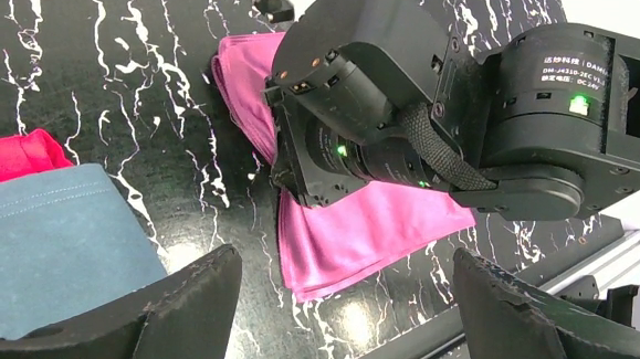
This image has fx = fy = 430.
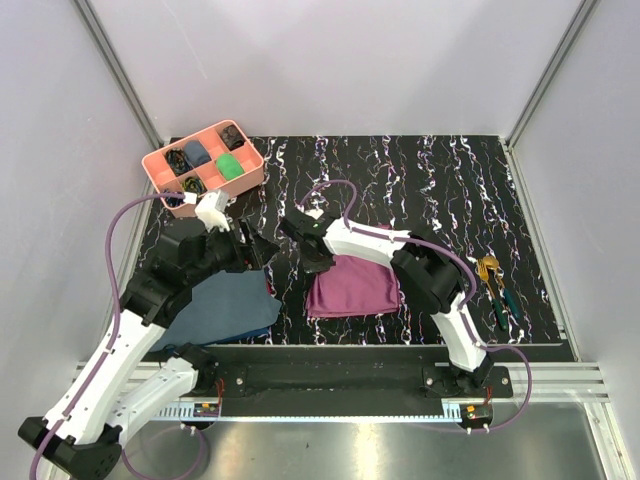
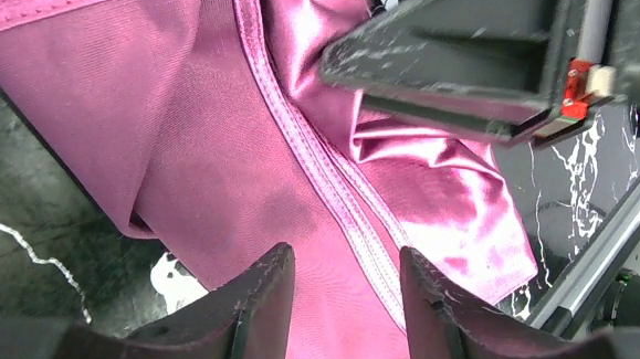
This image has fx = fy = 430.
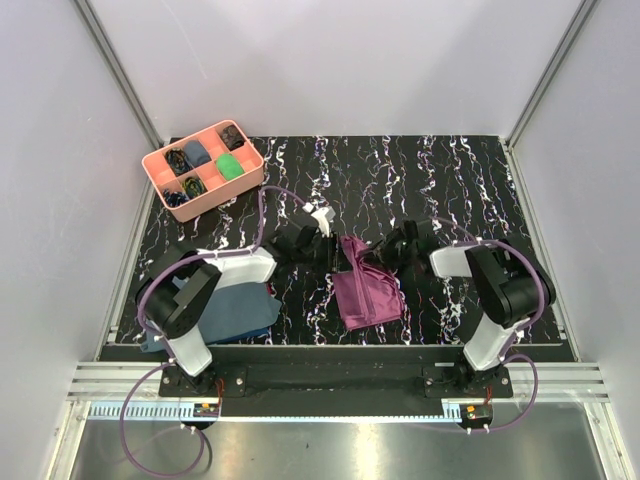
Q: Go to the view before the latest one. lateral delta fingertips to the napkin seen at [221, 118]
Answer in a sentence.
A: For the fingers to line up with the napkin seen at [221, 118], the hand should shift 1.7 inches to the left.
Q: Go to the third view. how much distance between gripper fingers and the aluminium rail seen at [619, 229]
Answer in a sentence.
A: Measured from the fingertips, the aluminium rail seen at [619, 229] is 14.8 inches away.
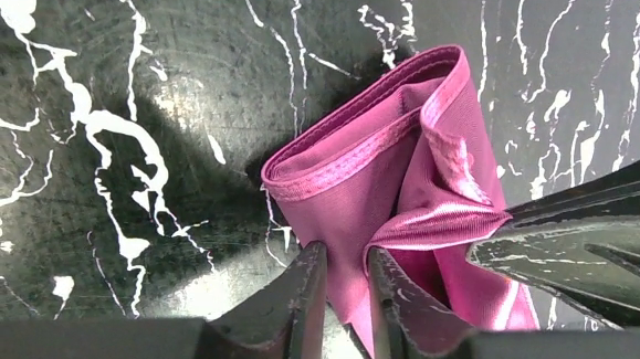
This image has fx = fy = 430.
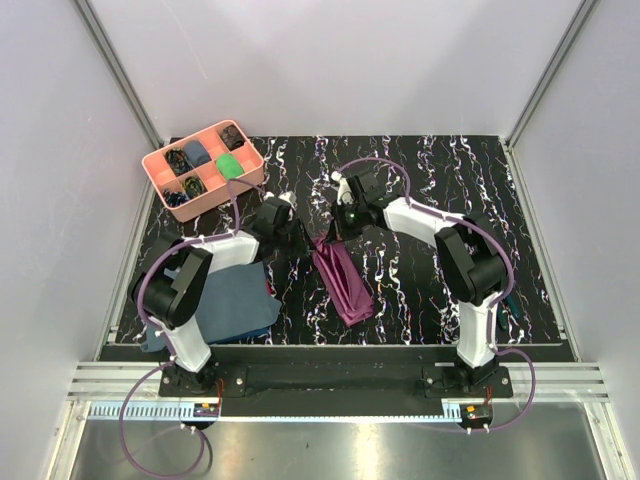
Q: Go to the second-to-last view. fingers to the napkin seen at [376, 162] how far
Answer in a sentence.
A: The Euclidean distance from the gripper fingertips to the napkin seen at [376, 162] is 1.3 inches.
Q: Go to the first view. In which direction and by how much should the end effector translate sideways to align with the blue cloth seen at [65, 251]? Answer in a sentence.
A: Seen from the wrist camera, the blue cloth seen at [65, 251] is offset from the fingertips by 6.9 inches to the left.
